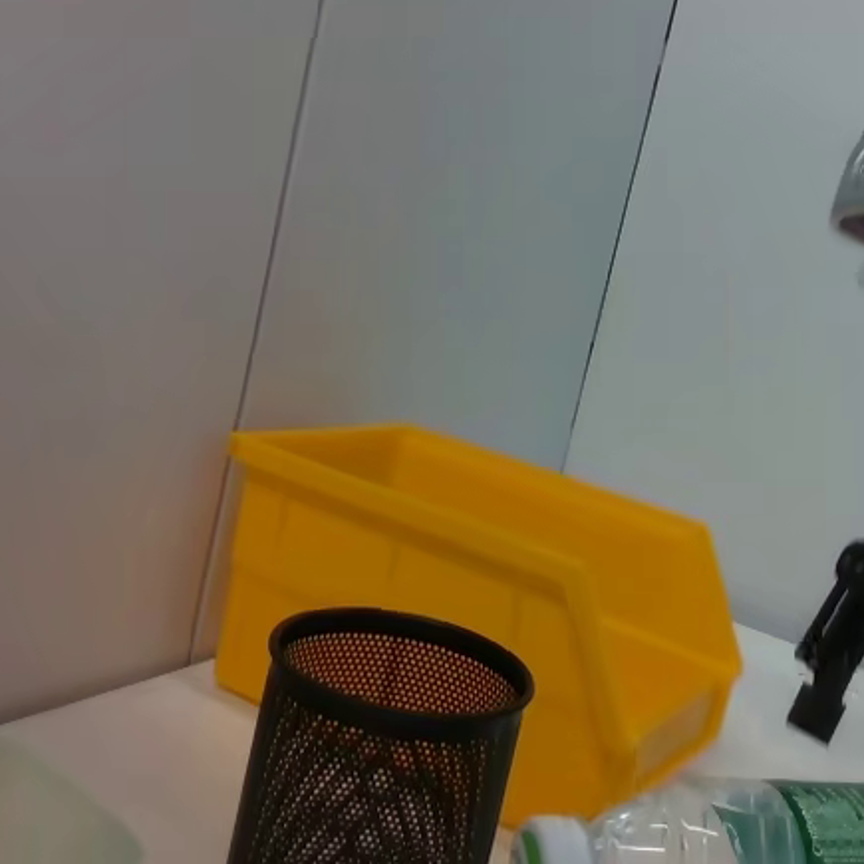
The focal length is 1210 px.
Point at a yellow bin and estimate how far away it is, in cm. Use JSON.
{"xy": [455, 547], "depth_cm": 49.0}
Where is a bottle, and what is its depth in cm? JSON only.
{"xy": [702, 819], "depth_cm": 43.4}
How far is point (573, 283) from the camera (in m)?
0.876
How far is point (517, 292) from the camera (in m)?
0.801
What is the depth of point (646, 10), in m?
0.863
